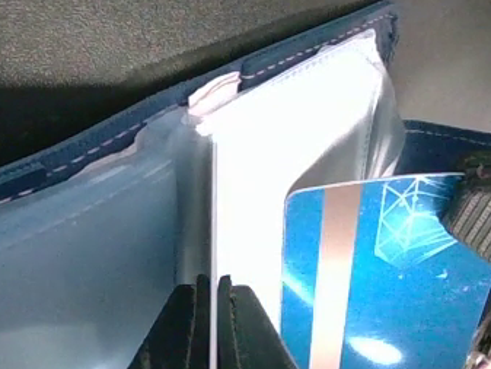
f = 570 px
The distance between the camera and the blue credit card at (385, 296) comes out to 5.7 inches.
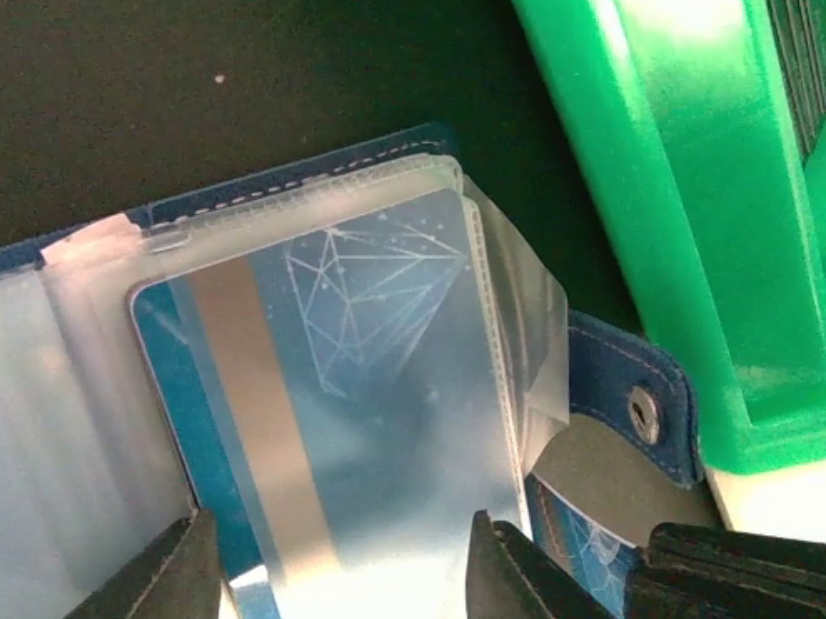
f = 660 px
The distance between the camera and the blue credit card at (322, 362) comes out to 3.8 inches.
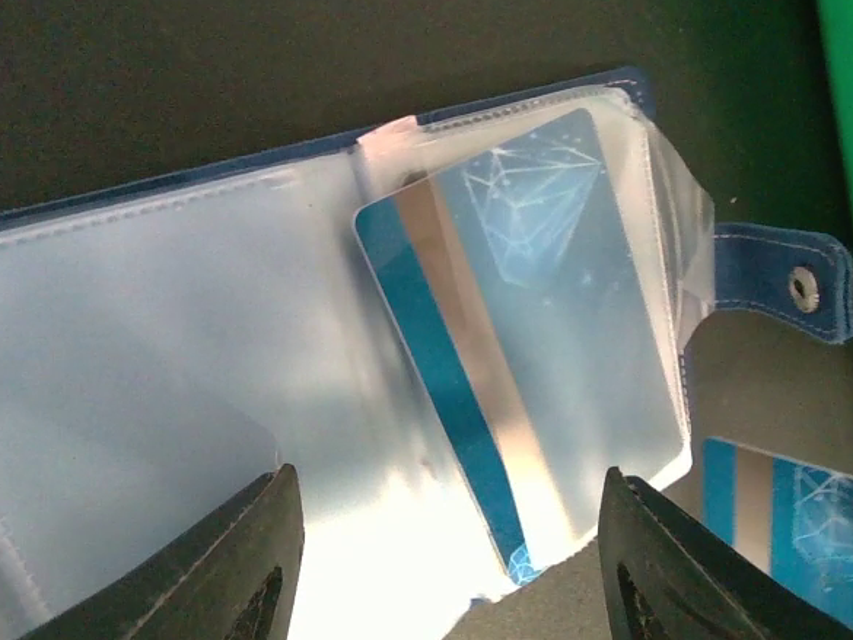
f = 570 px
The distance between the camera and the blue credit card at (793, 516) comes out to 5.3 inches.
